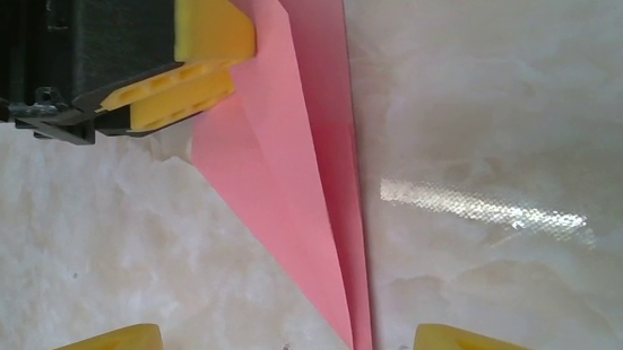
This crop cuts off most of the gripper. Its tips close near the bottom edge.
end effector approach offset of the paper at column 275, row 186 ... 0.11 meters
